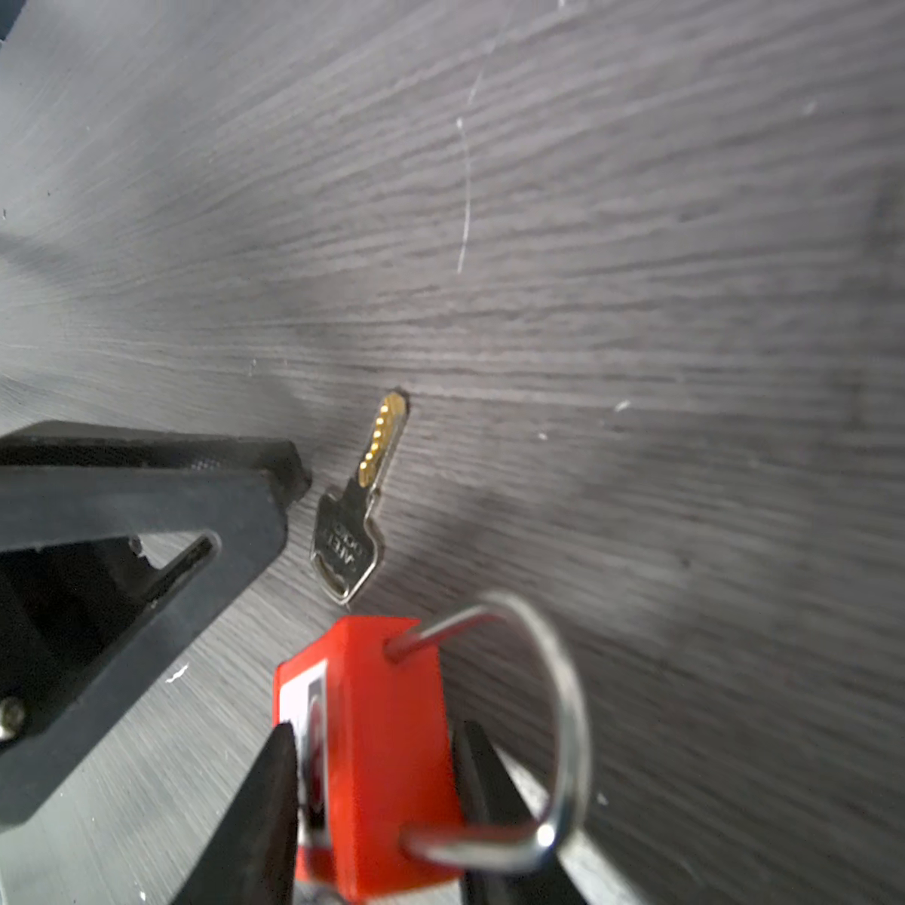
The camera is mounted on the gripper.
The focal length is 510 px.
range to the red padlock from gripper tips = 2 centimeters.
